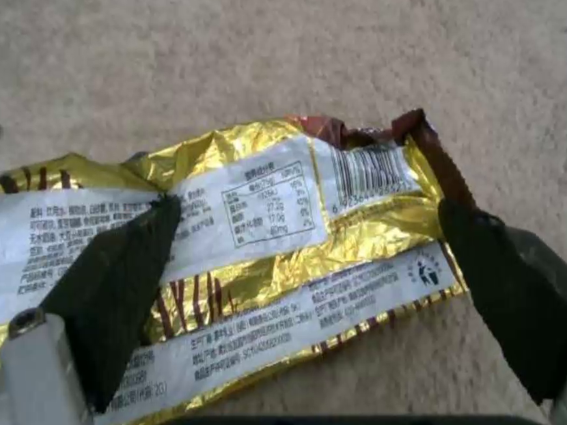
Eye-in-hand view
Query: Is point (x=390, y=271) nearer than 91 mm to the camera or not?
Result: No.
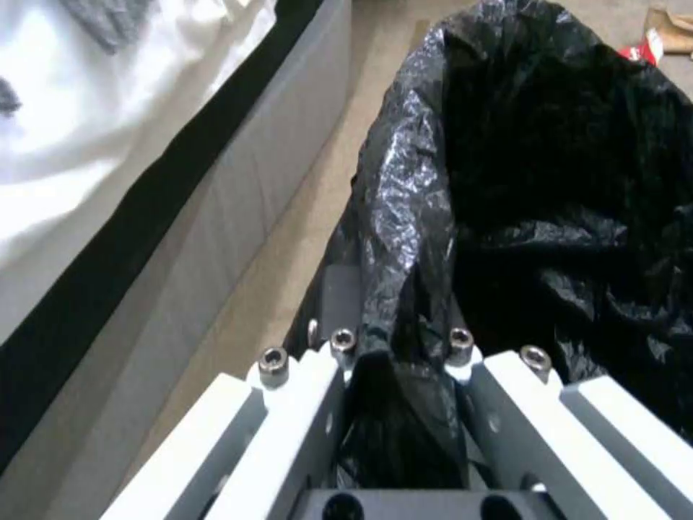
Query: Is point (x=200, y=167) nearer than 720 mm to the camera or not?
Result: Yes.
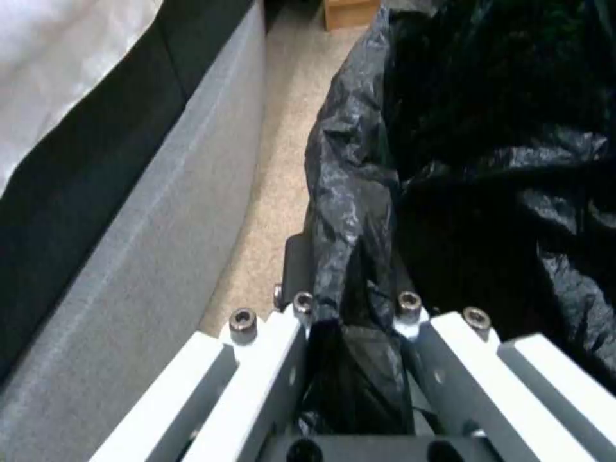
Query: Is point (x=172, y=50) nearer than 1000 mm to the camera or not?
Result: Yes.
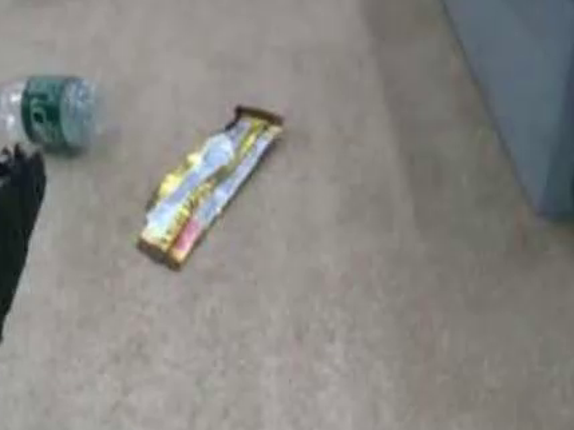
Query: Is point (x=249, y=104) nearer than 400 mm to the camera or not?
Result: No.
